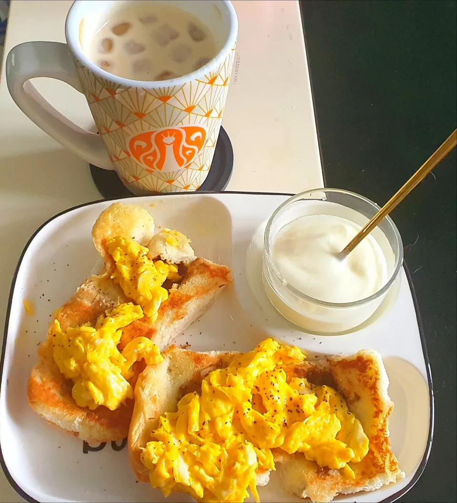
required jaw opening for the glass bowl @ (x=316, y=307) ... 8.2cm
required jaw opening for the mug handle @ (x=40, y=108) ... 3.6cm
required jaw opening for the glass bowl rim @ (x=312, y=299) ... 8.2cm
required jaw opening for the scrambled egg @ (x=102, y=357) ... 6.0cm
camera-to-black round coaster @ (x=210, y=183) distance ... 49.8cm
